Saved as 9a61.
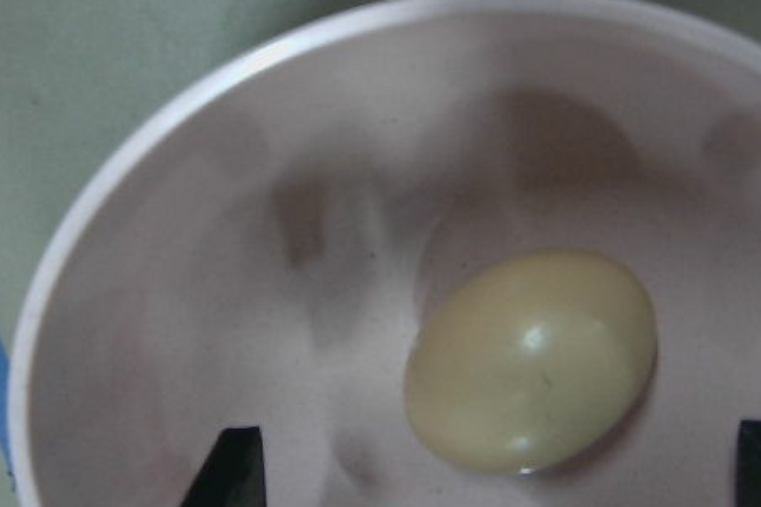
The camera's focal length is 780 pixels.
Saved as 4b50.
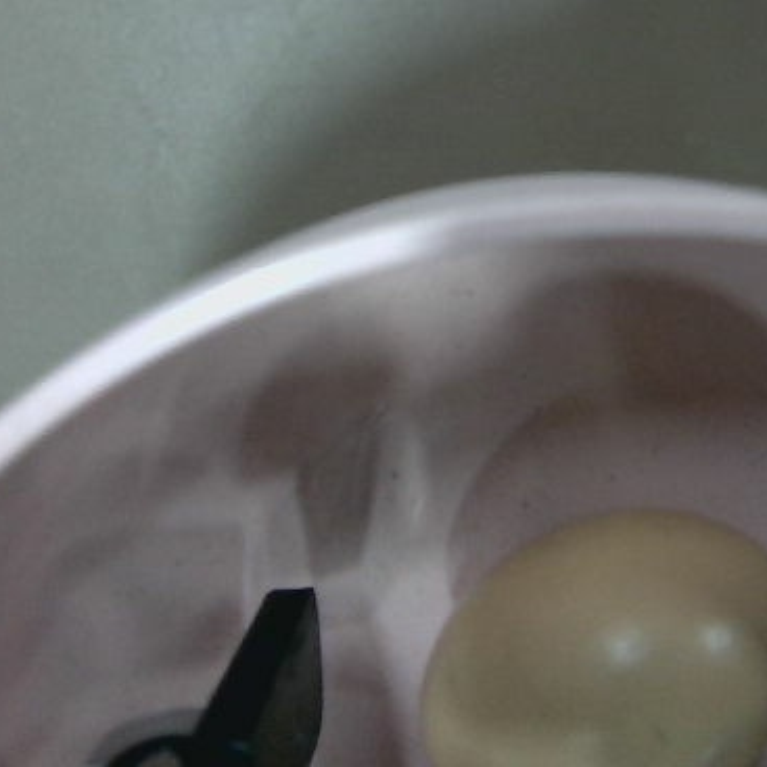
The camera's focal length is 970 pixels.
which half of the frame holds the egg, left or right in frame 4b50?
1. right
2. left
1
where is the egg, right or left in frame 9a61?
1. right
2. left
1
